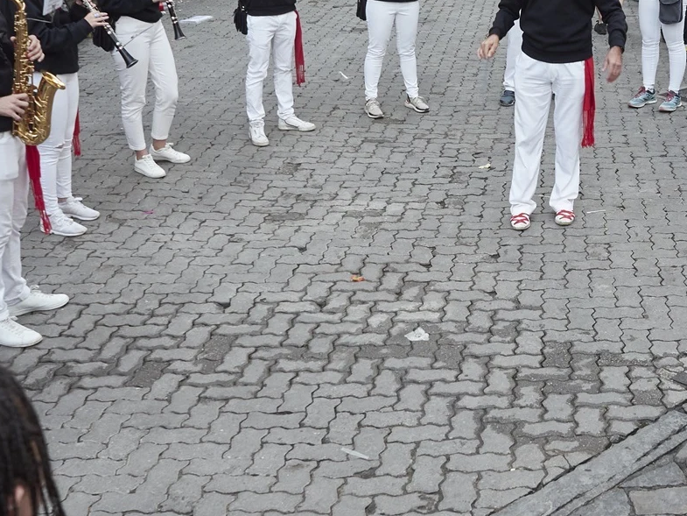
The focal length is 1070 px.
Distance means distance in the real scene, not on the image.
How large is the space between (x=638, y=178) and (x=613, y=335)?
2656mm

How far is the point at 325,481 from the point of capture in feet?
15.1

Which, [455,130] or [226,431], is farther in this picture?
[455,130]

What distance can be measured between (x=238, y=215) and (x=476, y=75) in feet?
14.4

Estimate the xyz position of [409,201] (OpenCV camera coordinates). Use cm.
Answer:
(49, -42, 782)

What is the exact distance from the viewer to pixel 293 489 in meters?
4.57

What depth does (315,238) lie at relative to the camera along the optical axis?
721cm

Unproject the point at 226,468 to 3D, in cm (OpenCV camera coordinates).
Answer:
(-49, 91, 476)

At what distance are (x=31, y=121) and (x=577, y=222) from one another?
3508mm

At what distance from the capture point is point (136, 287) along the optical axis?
661 centimetres

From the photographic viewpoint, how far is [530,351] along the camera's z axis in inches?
219

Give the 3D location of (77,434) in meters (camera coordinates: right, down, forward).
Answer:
(-1.19, 0.80, 5.10)

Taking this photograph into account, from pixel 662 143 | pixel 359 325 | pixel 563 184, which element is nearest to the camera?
pixel 359 325

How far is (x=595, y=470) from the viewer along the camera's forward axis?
14.7ft

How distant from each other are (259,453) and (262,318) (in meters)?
1.38

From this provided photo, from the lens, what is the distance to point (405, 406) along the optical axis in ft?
16.8

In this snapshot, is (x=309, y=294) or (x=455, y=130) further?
(x=455, y=130)

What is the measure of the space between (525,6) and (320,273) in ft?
7.35

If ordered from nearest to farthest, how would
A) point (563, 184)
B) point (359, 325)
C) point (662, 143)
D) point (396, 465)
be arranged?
point (396, 465) → point (359, 325) → point (563, 184) → point (662, 143)

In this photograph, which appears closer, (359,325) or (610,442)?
(610,442)

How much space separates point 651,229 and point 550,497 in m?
3.14

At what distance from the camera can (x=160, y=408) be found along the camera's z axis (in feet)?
17.3

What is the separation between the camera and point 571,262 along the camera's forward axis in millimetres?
6596
